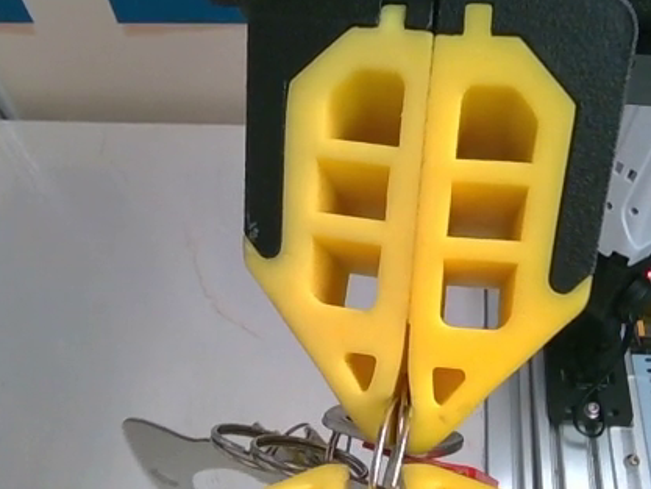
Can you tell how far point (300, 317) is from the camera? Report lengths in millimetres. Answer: 96 mm
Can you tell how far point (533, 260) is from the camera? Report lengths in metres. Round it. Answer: 0.09 m
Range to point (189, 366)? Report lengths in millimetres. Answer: 597 mm
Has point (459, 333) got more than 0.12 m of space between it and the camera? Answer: no
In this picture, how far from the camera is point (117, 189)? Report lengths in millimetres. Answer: 768 mm
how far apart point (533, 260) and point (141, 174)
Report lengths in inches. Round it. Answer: 29 in
